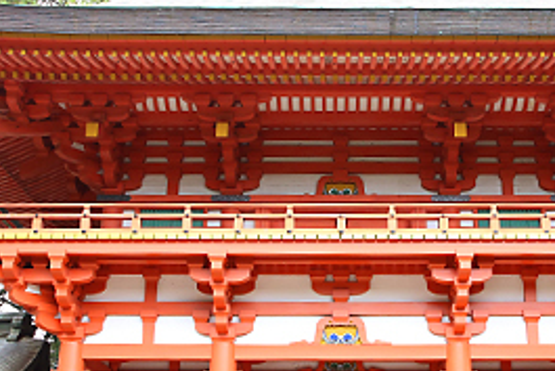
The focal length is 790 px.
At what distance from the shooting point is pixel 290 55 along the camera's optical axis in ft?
32.8

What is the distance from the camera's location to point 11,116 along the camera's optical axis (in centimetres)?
1122

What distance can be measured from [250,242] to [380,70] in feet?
8.95

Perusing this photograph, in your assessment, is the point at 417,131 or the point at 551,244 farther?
the point at 417,131

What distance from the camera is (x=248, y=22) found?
32.6 ft

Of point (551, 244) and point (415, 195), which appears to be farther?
point (415, 195)

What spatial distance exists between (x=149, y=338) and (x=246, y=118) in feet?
10.7

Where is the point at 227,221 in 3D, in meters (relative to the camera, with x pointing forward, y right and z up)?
(11.64, -0.72, -0.53)

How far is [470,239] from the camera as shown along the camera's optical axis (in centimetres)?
993

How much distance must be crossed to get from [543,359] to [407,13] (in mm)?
4816

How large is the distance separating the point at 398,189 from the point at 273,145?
78.2 inches

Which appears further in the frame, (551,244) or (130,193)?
(130,193)

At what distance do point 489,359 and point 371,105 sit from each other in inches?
151

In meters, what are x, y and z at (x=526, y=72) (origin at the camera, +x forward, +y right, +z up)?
(10.07, 3.19, 1.44)

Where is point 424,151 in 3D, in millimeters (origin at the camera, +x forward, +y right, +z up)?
(11675, 2179, 492)

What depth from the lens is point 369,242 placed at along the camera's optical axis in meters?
10.0

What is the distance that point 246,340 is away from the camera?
10.5 metres

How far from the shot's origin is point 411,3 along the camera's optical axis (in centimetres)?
1411

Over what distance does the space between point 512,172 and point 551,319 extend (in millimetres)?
2320

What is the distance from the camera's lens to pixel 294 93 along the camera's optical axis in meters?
10.8

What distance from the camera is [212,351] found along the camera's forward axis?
33.9 ft
